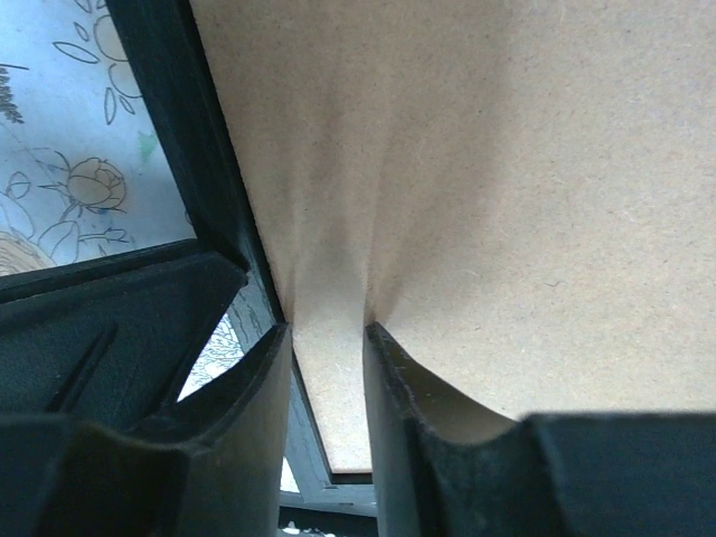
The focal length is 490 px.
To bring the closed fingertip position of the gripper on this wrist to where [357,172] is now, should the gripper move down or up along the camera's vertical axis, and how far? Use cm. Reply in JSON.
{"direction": "up", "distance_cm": 4.5}

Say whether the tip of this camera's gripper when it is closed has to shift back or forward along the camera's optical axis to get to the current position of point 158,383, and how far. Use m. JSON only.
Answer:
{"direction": "back", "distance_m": 0.027}

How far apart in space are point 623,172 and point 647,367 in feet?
0.234

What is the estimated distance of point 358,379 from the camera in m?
0.174

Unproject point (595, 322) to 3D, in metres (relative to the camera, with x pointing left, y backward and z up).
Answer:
(-0.071, -0.148, -0.016)

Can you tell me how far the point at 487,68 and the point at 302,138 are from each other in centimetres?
4.6

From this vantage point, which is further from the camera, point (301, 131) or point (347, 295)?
point (347, 295)

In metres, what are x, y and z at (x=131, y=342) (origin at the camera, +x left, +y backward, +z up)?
(0.056, -0.115, -0.018)

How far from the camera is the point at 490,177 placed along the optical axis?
0.406ft

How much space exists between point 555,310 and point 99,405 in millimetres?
127

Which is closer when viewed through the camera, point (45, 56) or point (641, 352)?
point (45, 56)

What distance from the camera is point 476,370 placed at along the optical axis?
0.542 ft

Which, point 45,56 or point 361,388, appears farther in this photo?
point 361,388

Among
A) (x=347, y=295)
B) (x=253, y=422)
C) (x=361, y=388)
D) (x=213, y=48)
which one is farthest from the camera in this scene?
(x=361, y=388)

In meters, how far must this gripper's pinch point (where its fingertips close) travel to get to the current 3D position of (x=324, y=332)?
0.013

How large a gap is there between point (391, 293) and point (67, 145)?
4.05 inches

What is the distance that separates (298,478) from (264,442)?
0.141 meters

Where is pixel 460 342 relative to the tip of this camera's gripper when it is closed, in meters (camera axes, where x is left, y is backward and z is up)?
(-0.042, -0.009, -0.004)

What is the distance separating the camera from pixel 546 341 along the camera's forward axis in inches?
6.08

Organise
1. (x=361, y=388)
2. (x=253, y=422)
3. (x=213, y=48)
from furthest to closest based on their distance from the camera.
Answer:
(x=361, y=388) > (x=213, y=48) > (x=253, y=422)

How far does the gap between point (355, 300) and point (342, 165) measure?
0.150 ft

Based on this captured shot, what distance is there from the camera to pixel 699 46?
0.340ft

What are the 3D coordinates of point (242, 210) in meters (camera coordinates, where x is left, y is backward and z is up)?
(0.032, -0.133, 0.016)

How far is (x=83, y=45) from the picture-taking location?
4.56 inches

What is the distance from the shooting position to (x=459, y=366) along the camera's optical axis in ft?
0.540

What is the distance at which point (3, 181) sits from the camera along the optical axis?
139 mm

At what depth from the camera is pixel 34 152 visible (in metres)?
0.133
